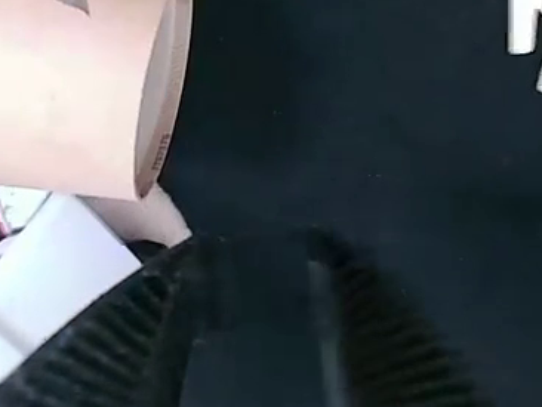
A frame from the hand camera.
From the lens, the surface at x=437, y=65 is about six inches away.
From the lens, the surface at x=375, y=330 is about four inches away.
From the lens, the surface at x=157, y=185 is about eight inches away.
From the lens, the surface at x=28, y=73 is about five inches away.
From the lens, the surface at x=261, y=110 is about seven inches away.
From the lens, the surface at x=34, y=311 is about seven inches away.
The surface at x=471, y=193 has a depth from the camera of seven inches.
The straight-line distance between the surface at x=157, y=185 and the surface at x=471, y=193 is four inches.
